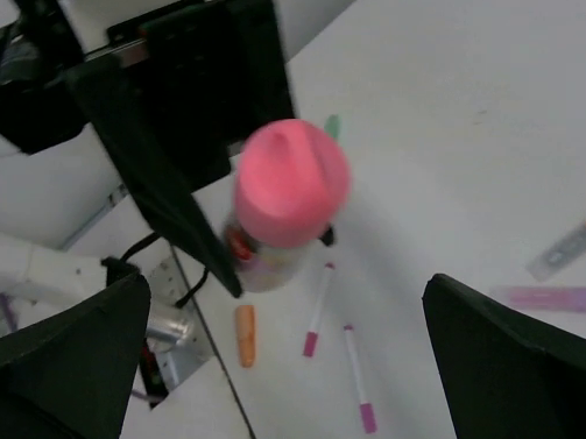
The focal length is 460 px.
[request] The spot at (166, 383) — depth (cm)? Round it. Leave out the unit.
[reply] 65
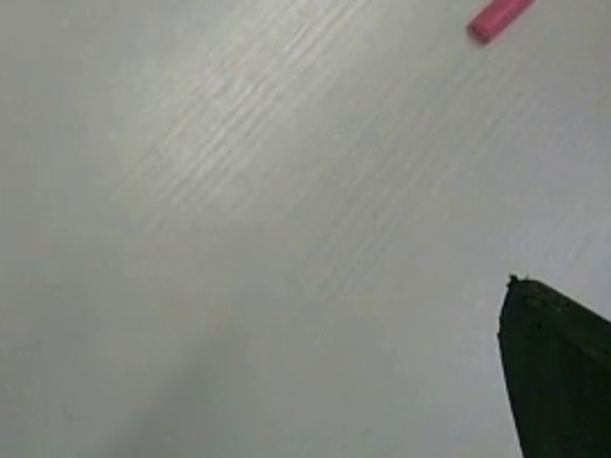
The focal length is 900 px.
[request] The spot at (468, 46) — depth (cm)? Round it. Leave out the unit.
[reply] 39
